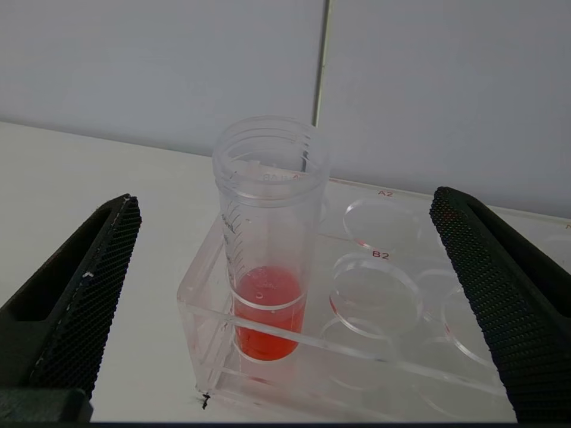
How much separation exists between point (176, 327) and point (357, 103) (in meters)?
0.179

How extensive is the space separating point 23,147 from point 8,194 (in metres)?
0.064

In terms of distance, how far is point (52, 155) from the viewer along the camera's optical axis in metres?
0.302

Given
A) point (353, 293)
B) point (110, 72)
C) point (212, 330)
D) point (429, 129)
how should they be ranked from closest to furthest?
point (212, 330), point (353, 293), point (429, 129), point (110, 72)

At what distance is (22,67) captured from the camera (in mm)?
298

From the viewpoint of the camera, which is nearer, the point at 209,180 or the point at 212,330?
the point at 212,330

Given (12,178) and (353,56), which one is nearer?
(353,56)

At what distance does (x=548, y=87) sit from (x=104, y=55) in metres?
0.289

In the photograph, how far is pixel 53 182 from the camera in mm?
276

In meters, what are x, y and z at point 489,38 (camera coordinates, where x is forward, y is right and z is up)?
(0.220, 0.111, 0.095)

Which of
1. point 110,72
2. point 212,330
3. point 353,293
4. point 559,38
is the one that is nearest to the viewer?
point 212,330

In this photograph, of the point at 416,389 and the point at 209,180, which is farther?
the point at 209,180

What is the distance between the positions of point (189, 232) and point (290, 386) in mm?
117

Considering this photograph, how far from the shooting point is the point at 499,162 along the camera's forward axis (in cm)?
26.6

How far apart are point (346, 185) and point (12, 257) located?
223mm

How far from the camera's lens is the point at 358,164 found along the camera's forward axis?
29.0 cm

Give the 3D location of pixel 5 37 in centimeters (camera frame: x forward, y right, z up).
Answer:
(28.2, -21.6, 13.7)

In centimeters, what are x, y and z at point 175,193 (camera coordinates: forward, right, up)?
(27.3, -7.9, 1.5)

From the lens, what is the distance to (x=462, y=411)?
6.39 inches

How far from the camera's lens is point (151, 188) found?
10.87 inches

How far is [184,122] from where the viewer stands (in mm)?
300

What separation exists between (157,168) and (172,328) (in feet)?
0.469

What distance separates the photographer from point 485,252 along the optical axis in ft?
0.322
